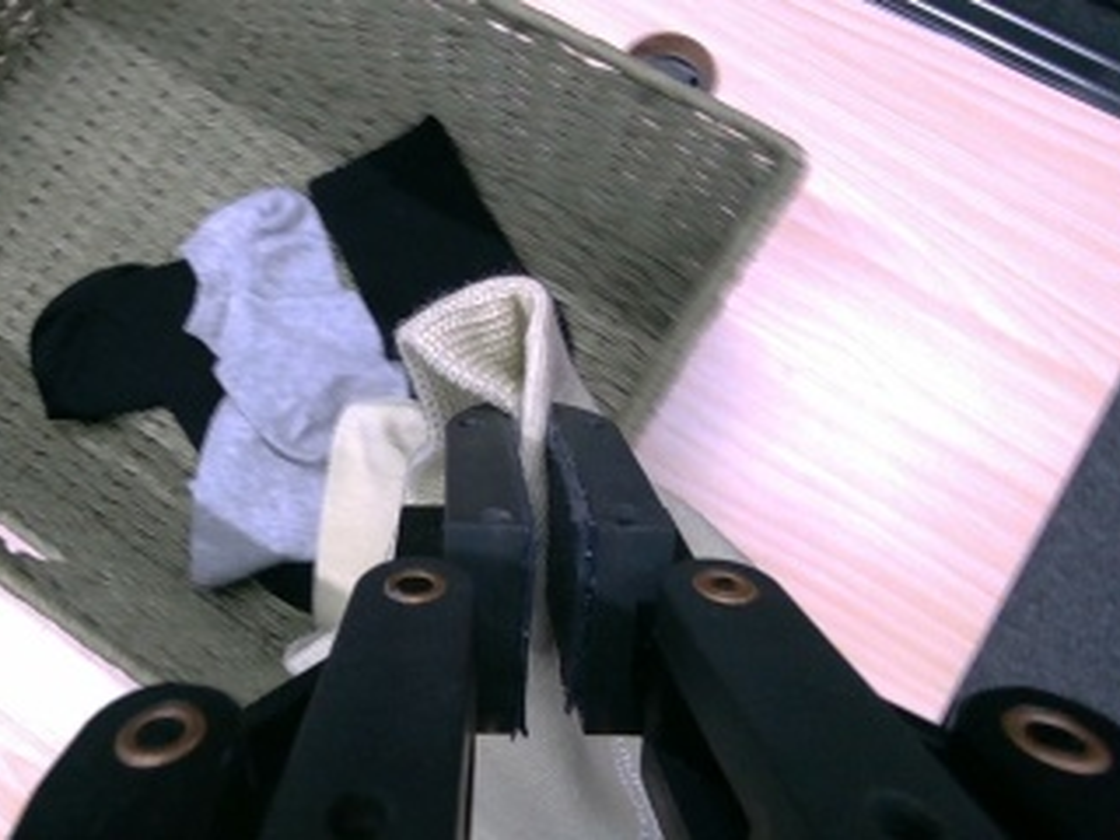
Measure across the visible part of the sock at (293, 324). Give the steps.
Physical size: about 17.4 cm
Opposite edges: (289, 189), (301, 557)
Size in the image = sqrt((301 - 289)^2 + (557 - 189)^2) = 368 px
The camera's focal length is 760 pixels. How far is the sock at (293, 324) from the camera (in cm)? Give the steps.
Distance = focal length * physical size / size in the image = 760 * 17.4 / 368 = 35.9 cm
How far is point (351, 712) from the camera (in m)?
0.058
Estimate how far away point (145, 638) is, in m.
0.261
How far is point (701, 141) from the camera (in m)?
0.266
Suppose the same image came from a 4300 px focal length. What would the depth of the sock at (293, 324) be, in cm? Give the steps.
Distance = focal length * physical size / size in the image = 4300 * 17.4 / 368 = 203.3 cm
